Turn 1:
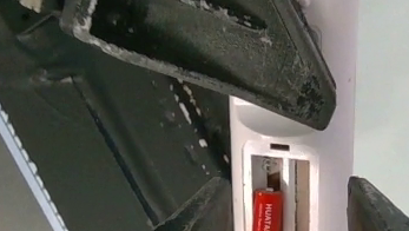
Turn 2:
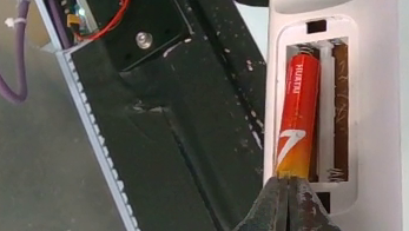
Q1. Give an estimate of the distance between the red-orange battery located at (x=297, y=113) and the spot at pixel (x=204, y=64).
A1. Roughly 278 mm

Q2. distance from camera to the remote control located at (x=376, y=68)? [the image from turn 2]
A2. Roughly 148 mm

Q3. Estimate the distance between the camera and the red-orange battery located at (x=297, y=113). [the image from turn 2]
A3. Roughly 151 mm

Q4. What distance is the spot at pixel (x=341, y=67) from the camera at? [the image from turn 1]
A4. Roughly 157 mm

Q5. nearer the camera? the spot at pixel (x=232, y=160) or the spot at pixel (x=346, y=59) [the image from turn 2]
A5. The spot at pixel (x=346, y=59)

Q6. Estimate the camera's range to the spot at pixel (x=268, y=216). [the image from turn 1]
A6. Roughly 177 mm

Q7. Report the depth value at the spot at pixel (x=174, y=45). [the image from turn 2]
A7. Roughly 437 mm

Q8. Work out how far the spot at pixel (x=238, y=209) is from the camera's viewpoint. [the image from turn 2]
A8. Roughly 385 mm

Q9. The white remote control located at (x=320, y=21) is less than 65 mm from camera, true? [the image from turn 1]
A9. No

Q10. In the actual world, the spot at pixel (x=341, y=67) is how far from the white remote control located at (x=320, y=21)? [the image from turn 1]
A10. Roughly 16 mm

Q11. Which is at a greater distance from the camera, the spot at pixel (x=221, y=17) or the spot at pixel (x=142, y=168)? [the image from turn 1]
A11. The spot at pixel (x=142, y=168)

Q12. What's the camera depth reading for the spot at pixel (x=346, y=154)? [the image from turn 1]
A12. Roughly 170 mm

